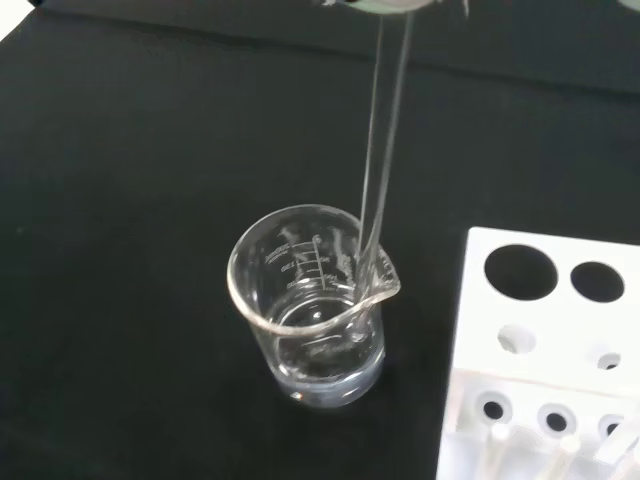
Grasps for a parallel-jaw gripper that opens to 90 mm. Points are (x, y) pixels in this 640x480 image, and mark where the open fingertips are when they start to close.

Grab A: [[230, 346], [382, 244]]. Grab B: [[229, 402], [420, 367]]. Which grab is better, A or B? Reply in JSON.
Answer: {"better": "A", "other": "slips"}

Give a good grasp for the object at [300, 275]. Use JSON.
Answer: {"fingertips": [[222, 315], [407, 274]]}

